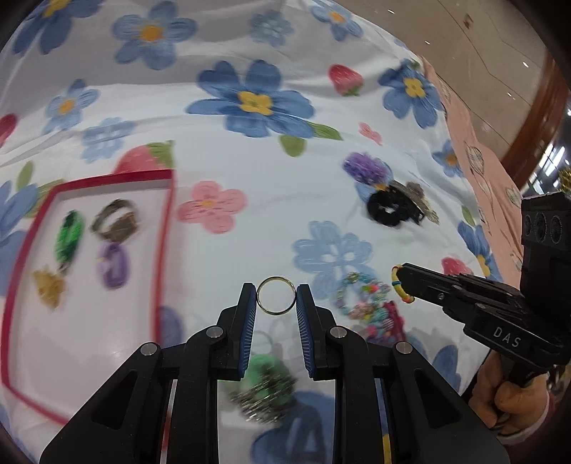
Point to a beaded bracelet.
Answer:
(360, 300)

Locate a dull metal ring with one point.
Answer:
(116, 218)

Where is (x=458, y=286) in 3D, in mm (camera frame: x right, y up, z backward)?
(123, -34, -107)

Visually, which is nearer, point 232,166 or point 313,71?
point 232,166

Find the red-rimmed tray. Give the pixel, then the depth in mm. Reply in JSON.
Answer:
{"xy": [165, 228], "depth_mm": 205}

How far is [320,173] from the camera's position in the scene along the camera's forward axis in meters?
0.34

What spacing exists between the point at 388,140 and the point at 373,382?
64.2cm

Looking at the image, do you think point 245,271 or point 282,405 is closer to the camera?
point 282,405

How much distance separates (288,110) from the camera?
0.44m

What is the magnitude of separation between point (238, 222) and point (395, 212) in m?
0.23

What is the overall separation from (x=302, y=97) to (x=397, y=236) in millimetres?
402

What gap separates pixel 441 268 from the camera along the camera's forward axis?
275 millimetres

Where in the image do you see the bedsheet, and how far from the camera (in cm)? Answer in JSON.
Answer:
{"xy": [249, 171], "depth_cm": 29.8}

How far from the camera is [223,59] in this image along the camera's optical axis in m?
0.36

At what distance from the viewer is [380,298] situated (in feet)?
0.71

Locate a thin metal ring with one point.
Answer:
(276,295)

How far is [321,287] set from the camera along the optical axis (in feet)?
0.71

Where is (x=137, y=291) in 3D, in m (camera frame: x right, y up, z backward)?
(-0.129, -0.053, -0.174)

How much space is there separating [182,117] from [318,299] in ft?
1.21

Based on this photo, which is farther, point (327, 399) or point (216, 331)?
point (327, 399)

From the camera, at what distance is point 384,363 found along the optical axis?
0.06 meters

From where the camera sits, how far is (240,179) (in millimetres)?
285
